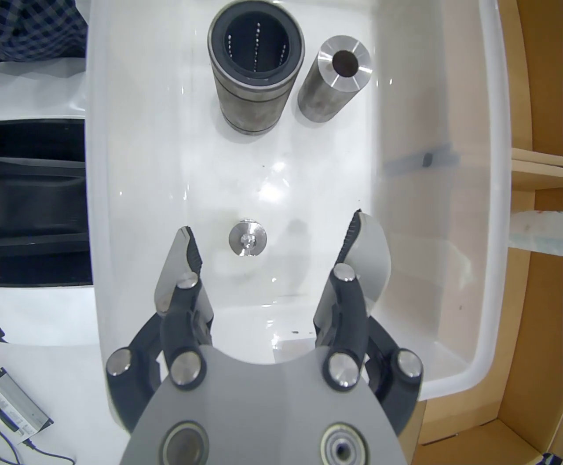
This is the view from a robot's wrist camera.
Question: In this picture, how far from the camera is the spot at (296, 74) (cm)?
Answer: 11.2 cm.

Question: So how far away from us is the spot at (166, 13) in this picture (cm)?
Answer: 16.0 cm.

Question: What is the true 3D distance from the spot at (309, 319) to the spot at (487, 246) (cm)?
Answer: 14.5 cm.

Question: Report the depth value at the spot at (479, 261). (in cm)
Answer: 10.7 cm.

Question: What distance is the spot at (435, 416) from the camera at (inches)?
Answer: 8.9 in.

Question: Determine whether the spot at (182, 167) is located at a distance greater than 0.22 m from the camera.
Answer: No.

